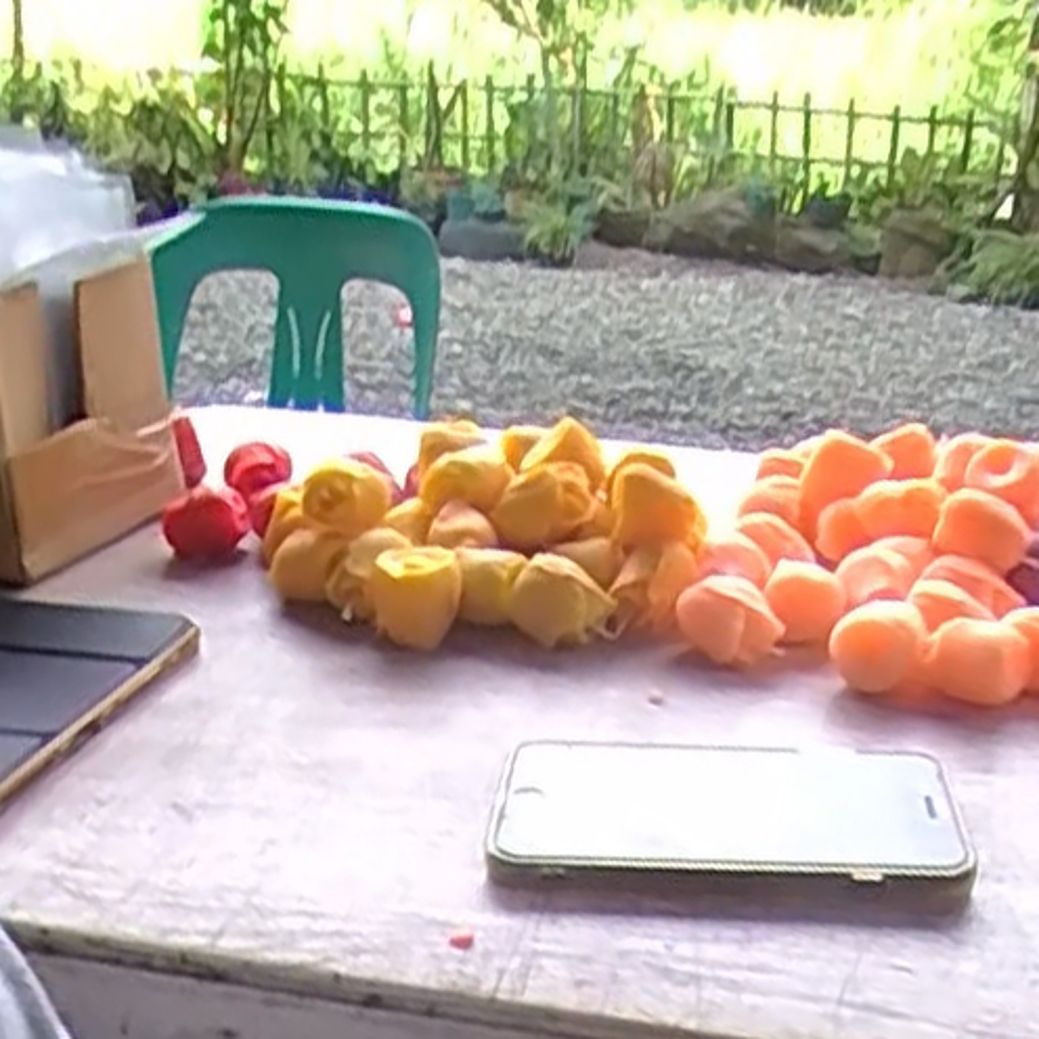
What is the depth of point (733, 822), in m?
0.481
